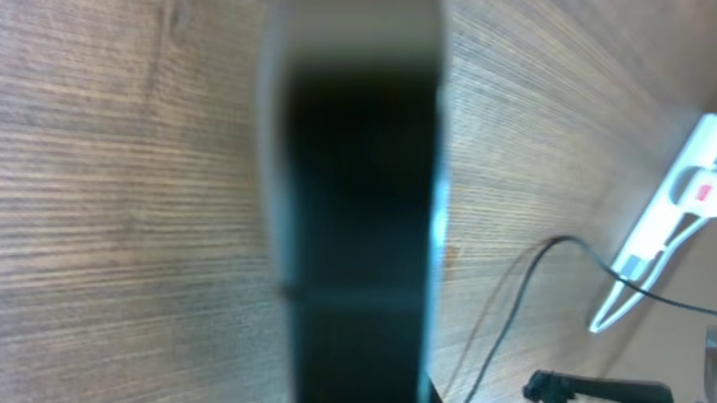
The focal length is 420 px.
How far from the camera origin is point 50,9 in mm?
102

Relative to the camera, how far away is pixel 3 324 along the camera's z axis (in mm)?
127

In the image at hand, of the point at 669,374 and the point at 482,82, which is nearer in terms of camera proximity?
the point at 482,82

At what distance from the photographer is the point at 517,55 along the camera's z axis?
0.209 meters

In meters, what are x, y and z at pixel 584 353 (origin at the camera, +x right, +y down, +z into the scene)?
(0.345, 0.232, 0.609)

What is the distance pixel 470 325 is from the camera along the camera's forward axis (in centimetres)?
32.1

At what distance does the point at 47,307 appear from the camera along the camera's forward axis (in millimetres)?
132

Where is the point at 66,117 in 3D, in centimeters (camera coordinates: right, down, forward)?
(-7.8, -2.2, 11.4)

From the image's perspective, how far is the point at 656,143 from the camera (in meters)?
0.384

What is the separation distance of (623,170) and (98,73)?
0.398m

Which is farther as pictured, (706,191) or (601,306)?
(601,306)

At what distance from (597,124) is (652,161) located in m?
0.159

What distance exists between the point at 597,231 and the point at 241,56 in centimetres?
38.6

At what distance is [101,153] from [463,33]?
0.484ft

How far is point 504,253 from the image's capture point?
298 millimetres

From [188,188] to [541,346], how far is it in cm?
44.8

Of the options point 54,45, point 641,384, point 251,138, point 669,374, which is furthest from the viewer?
point 669,374

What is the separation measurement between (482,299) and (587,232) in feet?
0.479

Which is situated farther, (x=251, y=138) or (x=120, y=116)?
(x=251, y=138)

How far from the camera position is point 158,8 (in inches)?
4.51

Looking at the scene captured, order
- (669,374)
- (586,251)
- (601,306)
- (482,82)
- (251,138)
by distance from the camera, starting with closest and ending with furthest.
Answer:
1. (251,138)
2. (482,82)
3. (586,251)
4. (601,306)
5. (669,374)

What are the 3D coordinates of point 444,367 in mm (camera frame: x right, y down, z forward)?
(16, 31, 75)

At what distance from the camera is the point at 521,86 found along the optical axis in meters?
0.222
